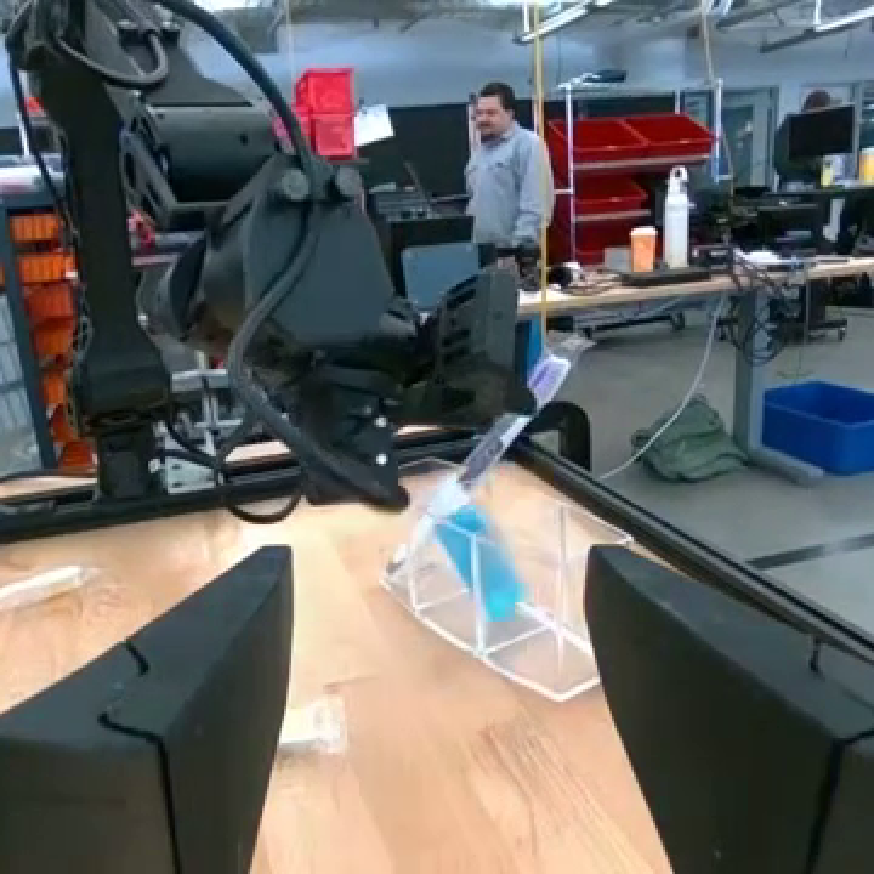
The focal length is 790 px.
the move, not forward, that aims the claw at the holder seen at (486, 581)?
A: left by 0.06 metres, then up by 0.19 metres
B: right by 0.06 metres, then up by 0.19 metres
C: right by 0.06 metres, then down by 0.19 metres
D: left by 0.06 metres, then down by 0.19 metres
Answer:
C
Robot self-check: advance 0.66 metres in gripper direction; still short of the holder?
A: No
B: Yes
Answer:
A
